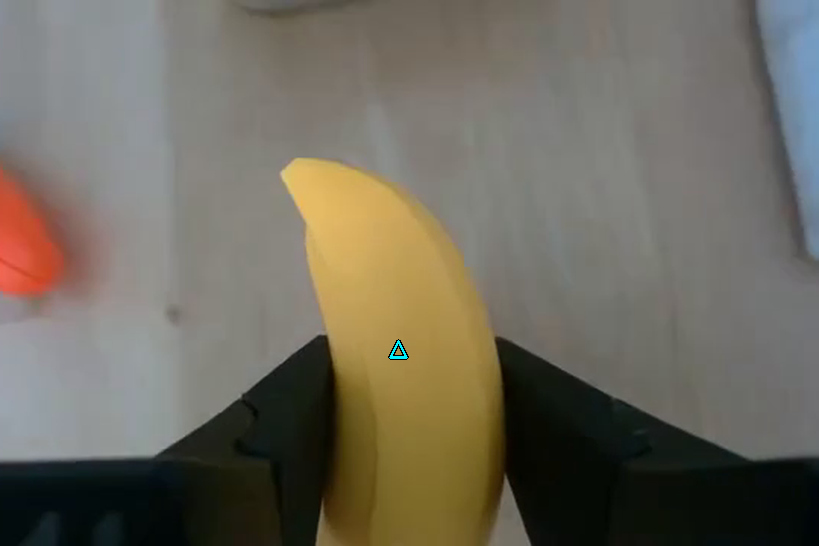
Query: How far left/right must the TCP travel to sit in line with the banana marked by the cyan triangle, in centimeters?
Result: left: 0.6 cm
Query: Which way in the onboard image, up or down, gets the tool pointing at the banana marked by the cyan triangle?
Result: up
